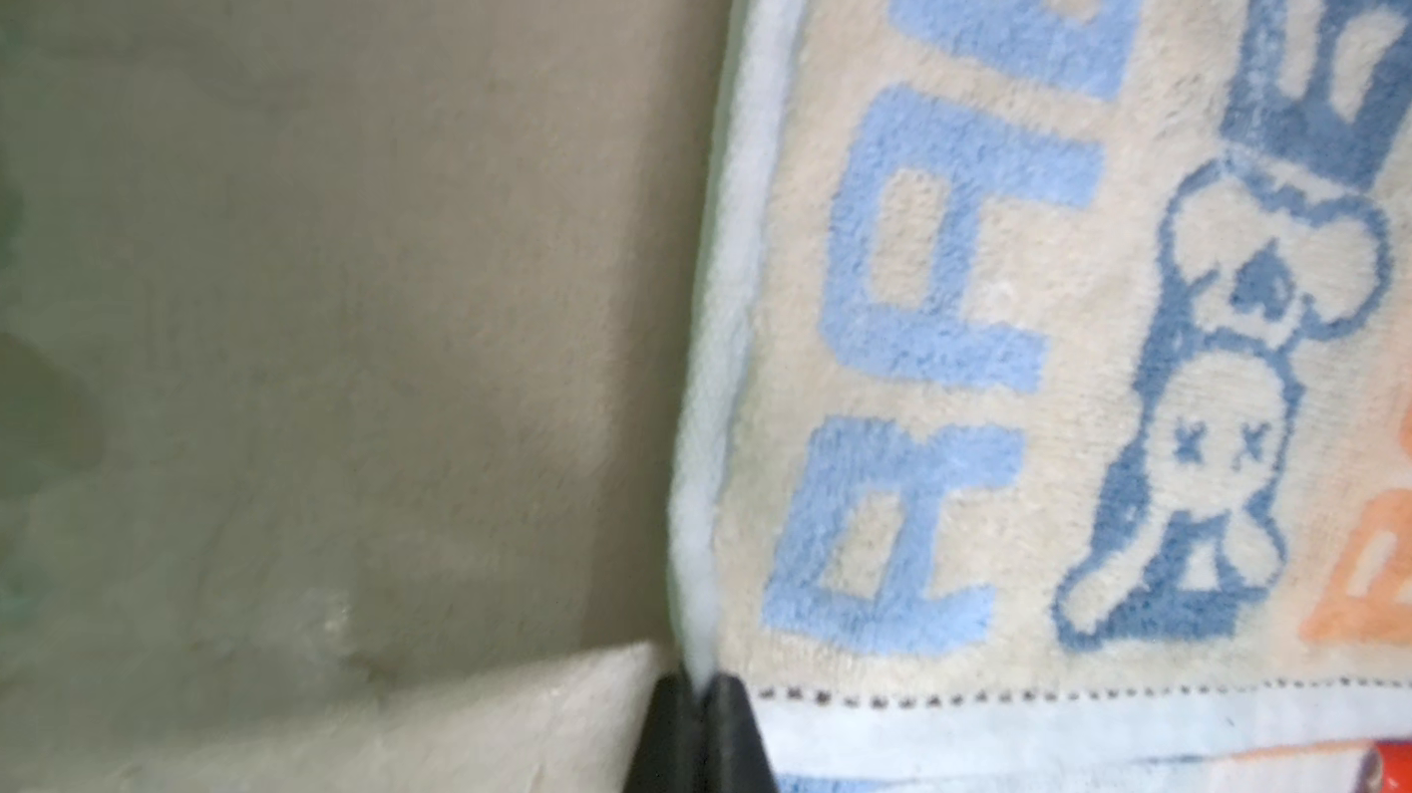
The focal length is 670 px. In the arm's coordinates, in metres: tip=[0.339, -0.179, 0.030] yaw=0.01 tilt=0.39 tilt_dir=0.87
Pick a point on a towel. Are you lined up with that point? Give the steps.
Towel: at (1189, 437)
Where the gripper would land: (672, 650)
Gap right in the picture ≈ 0.089 m
Gap up in the picture ≈ 0.030 m
Picture right, in the arm's axes = (cos(yaw), sin(yaw)) = (cos(0.01), sin(0.01)) = (1.000, 0.010)
Picture up, in the arm's axes = (-sin(yaw), cos(yaw)) = (-0.010, 1.000)
Move = gap right × picture right + gap up × picture up = 0.089 × (1.000, 0.010) + 0.030 × (-0.010, 1.000) = (0.089, 0.031) m
Target = tip + move = (0.339, -0.179) + (0.089, 0.031) = (0.428, -0.148) m
Length of the move = √(0.089² + 0.031²) = 0.094 m
Lined up (within 0.02 m)? 0.094 ≥ 0.02, so no
